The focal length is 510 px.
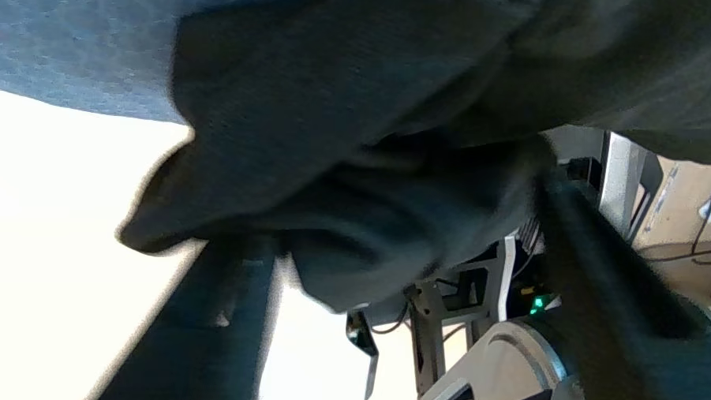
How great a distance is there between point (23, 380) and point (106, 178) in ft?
1.275

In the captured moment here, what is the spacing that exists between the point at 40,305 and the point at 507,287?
0.680m

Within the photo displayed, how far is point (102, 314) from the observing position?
0.810 meters

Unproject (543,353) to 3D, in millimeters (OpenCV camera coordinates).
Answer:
(138, 113, 371)

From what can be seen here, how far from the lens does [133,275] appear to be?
31.18 inches

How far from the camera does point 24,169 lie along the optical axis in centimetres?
65.8

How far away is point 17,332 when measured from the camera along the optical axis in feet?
2.549

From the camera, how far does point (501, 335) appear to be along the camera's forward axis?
17.40 inches

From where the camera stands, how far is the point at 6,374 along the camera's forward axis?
0.804 m

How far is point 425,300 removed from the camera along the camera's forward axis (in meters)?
0.708

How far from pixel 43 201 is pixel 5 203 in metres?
0.044

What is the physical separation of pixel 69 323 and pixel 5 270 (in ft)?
0.427

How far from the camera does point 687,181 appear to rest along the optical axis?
3.566 ft

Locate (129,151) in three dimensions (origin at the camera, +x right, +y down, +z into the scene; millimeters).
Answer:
(-303, -65, 691)

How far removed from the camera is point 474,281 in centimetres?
72.2

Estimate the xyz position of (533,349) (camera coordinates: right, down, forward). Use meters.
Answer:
(0.136, 0.115, 0.388)
